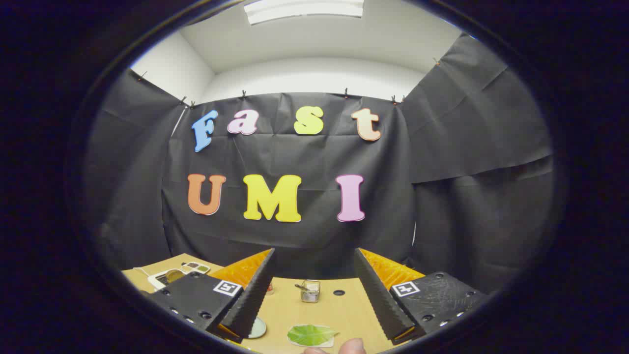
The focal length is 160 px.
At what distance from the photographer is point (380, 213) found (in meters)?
0.90

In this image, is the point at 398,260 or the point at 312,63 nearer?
the point at 398,260

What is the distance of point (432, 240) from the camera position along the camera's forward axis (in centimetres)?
64.3

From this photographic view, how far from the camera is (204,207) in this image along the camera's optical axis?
839mm

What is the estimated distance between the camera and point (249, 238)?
2.779 ft

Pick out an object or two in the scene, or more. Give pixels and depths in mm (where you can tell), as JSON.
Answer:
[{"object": "small metal toaster", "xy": [310, 290], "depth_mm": 504}, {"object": "person", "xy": [353, 346]}, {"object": "wooden table", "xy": [339, 314]}, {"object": "white tray", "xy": [169, 277]}, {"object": "green leaf", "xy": [310, 335]}, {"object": "pale round plate", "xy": [257, 328]}]

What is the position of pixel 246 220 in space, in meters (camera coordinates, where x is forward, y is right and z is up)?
(0.874, -0.448, -0.280)

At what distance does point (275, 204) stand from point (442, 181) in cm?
95.3

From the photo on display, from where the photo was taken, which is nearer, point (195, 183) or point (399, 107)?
point (195, 183)

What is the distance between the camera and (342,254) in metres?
0.87

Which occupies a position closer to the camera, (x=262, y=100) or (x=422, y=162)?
(x=422, y=162)

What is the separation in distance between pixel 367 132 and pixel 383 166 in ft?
0.90

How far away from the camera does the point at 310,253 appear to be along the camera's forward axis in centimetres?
85.2

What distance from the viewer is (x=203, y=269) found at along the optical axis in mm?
557

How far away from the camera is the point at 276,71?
3.869 ft

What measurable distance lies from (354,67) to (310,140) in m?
1.18

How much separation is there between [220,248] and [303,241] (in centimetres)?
57.5

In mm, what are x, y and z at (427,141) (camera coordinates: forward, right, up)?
(749, 639, 261)
